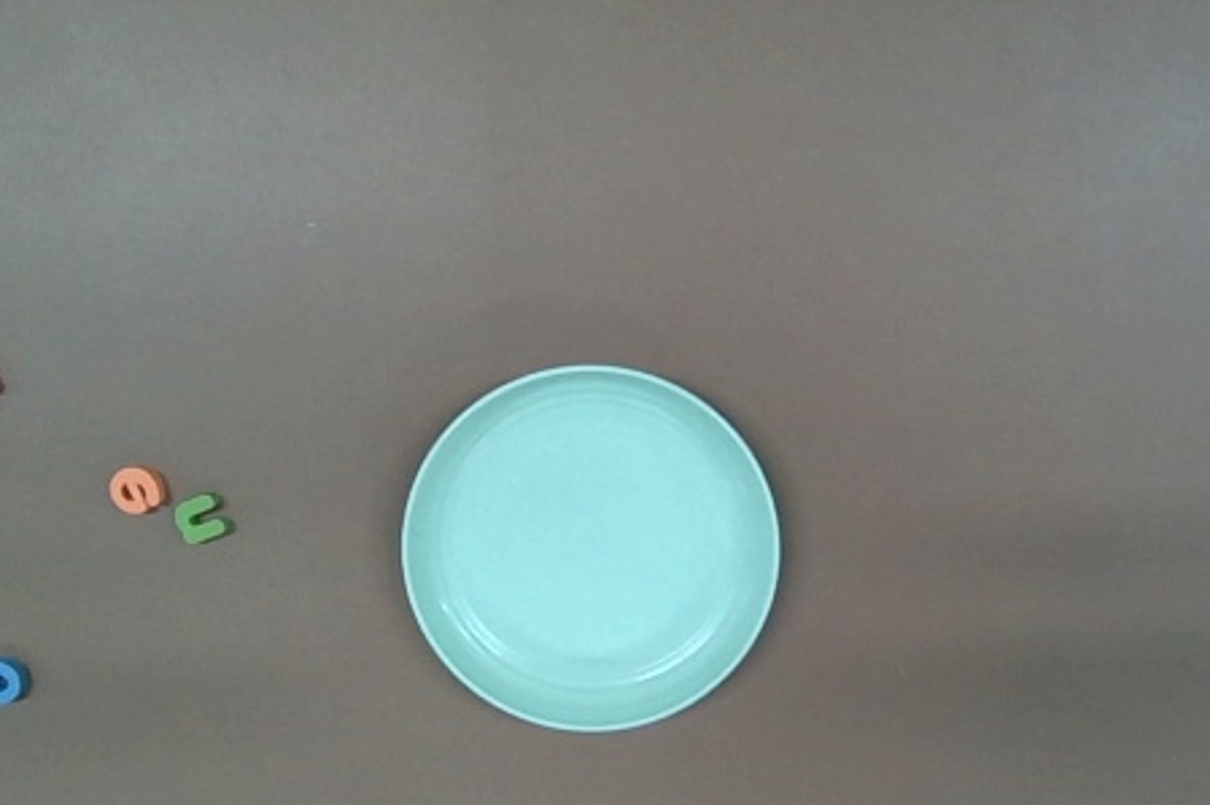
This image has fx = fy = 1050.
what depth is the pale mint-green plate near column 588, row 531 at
566 millimetres
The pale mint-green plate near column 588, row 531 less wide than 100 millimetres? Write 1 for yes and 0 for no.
0
